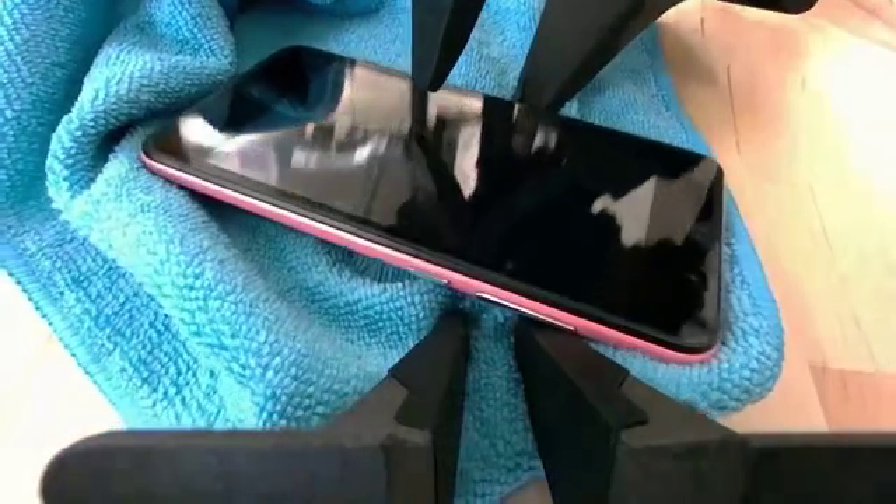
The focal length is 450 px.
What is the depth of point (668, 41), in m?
0.160
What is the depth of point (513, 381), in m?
0.097
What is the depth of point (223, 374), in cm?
8.9
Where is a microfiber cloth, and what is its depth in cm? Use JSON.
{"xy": [231, 326], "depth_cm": 8.9}
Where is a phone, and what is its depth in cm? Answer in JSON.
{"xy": [552, 212], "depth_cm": 10.7}
